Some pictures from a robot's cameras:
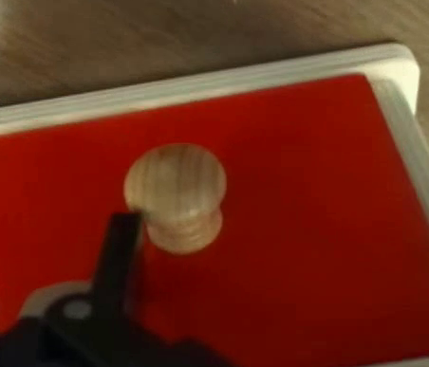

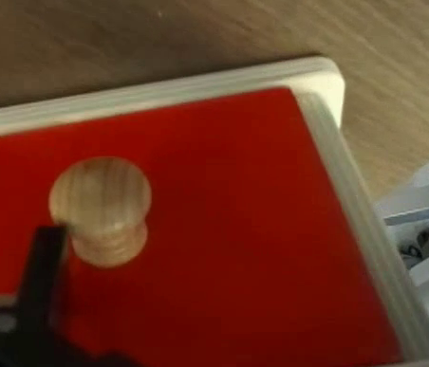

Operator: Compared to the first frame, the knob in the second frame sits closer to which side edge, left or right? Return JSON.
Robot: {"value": "left"}
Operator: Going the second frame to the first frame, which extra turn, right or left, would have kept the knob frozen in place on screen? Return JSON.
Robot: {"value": "right"}
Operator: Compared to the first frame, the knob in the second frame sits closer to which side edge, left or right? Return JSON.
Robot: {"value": "left"}
